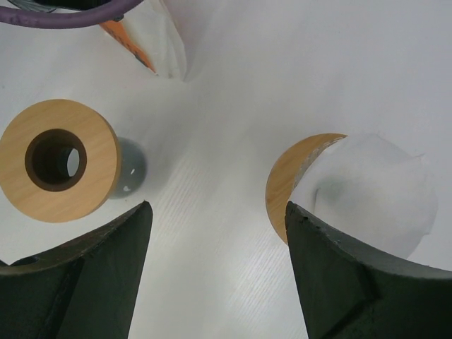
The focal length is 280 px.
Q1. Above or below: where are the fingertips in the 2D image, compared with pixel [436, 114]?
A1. below

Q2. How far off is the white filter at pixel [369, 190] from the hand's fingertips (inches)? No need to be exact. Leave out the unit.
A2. 4

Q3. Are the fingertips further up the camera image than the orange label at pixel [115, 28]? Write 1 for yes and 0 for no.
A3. 0

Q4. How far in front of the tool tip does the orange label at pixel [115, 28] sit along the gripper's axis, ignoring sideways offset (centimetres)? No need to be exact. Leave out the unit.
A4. 29

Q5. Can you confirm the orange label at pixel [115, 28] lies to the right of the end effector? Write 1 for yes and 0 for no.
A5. 0

